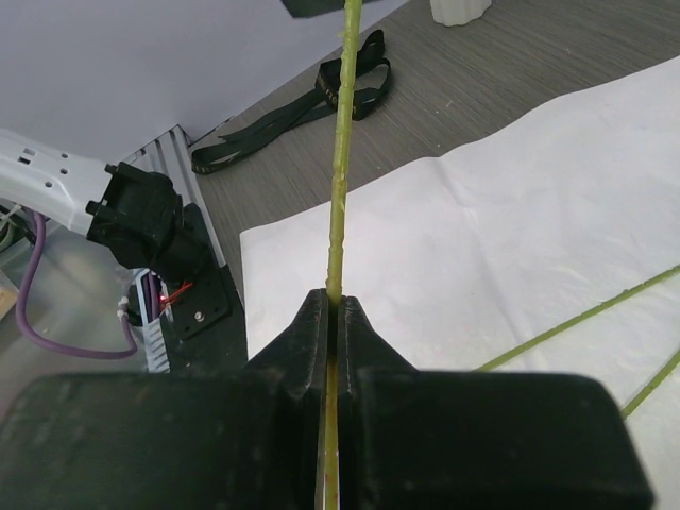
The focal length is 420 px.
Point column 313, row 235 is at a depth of 47.6 cm.
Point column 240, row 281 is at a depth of 48.3 cm.
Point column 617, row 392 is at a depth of 29.7 cm.
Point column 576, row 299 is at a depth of 33.9 cm.
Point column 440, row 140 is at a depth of 48.0 cm.
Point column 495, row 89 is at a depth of 48.9 cm.
